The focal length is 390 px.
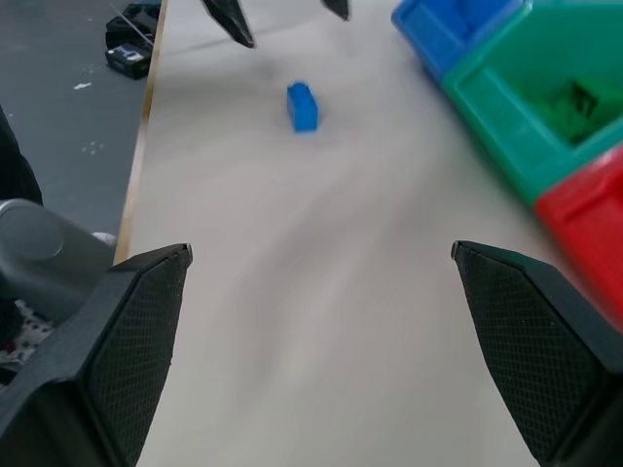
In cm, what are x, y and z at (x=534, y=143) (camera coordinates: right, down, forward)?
(12.3, -4.8, 20.5)

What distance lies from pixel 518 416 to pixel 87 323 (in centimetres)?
8.0

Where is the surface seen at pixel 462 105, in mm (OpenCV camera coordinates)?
(102, -83, 248)

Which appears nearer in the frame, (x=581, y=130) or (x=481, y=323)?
(x=481, y=323)

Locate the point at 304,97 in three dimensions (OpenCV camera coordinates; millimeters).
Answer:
(-1, -91, 257)

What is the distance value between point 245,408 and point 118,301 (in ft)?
0.339

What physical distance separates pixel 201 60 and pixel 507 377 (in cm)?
34.8

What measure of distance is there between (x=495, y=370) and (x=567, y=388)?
0.020 m

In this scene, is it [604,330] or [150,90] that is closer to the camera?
[604,330]

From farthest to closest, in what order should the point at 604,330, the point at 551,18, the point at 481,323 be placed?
the point at 551,18 → the point at 481,323 → the point at 604,330

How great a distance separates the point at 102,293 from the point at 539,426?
82 millimetres

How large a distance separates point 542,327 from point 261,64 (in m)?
0.335

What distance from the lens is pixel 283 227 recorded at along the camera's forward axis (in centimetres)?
22.1

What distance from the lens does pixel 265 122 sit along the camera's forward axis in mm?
289

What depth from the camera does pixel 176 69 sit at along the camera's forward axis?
1.076ft

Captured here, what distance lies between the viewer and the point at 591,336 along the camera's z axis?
0.060m

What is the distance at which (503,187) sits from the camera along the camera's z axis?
237 mm

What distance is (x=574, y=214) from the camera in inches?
7.12

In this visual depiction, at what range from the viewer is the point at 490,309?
85 millimetres

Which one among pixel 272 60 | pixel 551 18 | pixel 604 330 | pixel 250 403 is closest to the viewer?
pixel 604 330

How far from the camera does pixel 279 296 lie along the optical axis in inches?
7.47

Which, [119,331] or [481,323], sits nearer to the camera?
[119,331]

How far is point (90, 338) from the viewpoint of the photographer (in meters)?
0.059
